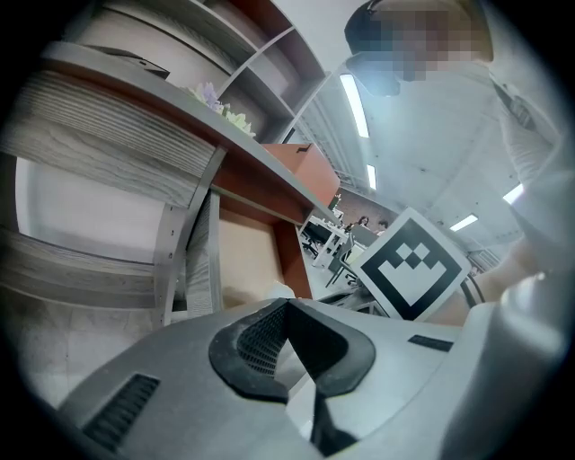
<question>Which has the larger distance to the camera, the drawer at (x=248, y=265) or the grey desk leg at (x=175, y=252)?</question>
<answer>drawer</answer>
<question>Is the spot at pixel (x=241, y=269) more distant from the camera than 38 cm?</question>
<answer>No.</answer>
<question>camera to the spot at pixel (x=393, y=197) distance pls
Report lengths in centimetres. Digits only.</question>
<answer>384.8</answer>
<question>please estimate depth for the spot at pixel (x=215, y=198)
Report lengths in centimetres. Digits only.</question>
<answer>13.8</answer>
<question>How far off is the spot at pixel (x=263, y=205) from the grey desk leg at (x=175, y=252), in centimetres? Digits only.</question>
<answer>13.2</answer>
